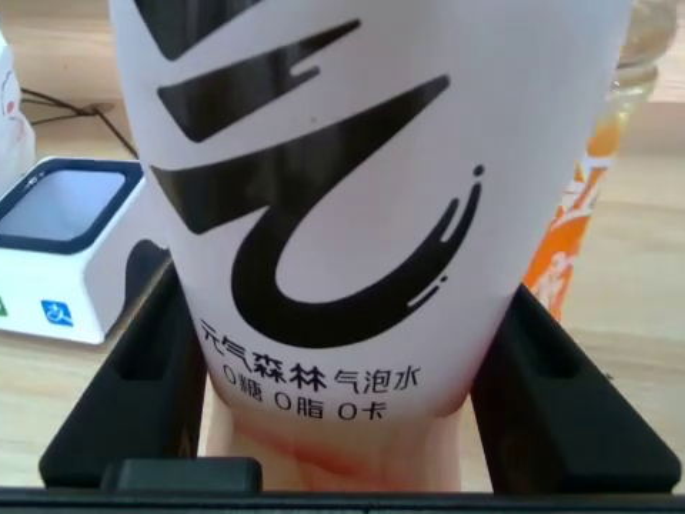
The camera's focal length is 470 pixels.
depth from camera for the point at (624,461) around 7 cm
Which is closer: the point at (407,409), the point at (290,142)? the point at (290,142)
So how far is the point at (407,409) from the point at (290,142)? around 5 cm
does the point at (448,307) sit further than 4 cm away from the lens yes
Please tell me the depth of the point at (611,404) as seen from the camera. around 8 cm
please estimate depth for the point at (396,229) around 6 cm
